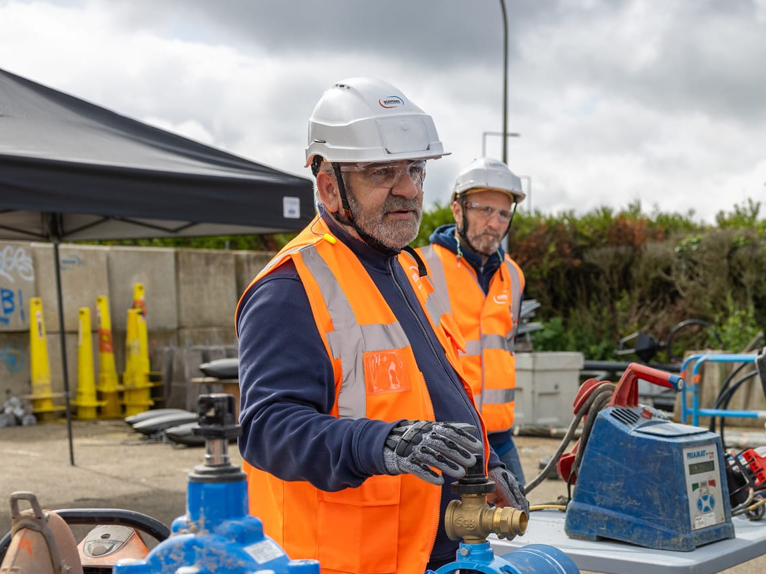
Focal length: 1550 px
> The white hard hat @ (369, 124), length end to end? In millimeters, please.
241 mm
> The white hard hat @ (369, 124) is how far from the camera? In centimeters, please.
288.2 cm
